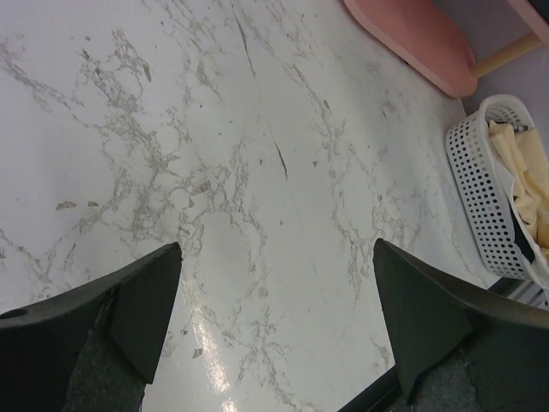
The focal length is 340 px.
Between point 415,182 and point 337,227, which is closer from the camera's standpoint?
point 337,227

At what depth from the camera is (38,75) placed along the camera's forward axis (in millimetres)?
302

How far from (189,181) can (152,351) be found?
0.260m

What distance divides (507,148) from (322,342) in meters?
0.432

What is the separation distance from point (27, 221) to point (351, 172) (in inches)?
15.26

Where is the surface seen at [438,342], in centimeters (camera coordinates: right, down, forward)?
(4.3, 3.6, 8.9)

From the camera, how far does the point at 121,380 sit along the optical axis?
3.70 inches

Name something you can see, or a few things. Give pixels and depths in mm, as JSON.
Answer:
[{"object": "basket", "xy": [485, 184], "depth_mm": 575}]

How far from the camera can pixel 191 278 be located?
13.38 inches

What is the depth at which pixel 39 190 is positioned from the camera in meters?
0.286

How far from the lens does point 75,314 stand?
2.89 inches

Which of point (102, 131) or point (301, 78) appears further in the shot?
point (301, 78)

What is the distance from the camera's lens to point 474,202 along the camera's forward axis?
1.986 feet

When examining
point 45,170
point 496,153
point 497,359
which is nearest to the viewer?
point 497,359

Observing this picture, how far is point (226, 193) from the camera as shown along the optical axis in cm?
37.9

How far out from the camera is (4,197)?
0.892 ft

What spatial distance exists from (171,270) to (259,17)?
0.431m

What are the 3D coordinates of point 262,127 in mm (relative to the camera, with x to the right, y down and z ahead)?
(-21, -101, 424)
